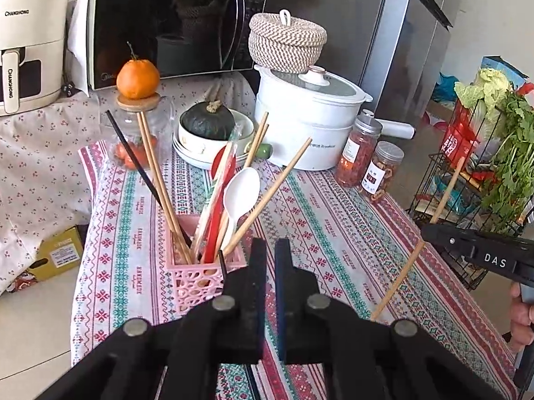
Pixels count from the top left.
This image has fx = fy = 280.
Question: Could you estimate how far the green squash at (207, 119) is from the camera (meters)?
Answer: ~0.49 m.

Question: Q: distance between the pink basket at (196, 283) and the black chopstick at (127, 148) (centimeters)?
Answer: ~15 cm.

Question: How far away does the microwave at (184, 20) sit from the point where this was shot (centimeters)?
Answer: ~53 cm.

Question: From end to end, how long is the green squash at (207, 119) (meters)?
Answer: ~0.10 m.

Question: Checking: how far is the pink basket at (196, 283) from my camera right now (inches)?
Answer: ~10 in.

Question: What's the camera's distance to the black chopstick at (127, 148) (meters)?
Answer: ~0.25 m.

